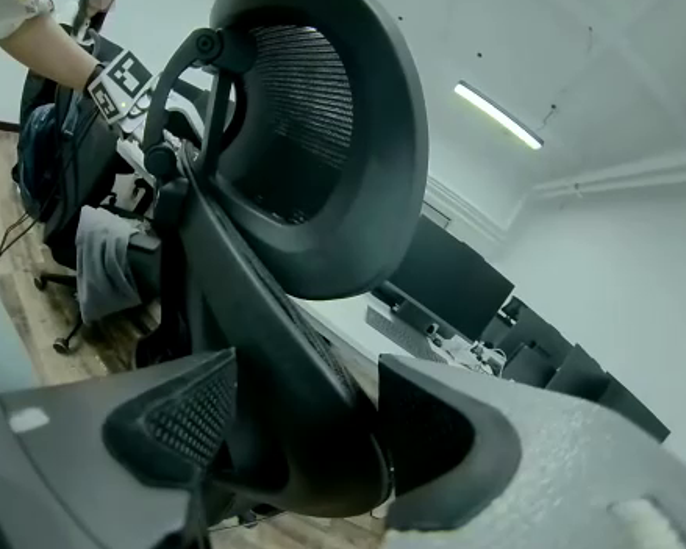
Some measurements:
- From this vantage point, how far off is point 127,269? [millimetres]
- 542 millimetres.
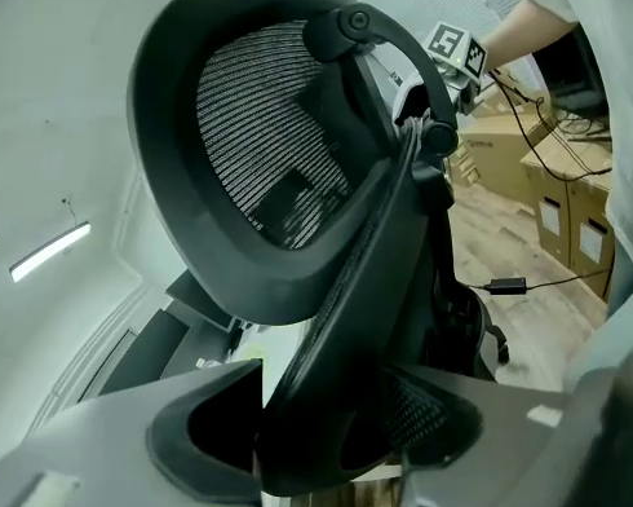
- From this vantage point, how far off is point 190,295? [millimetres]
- 693 millimetres.
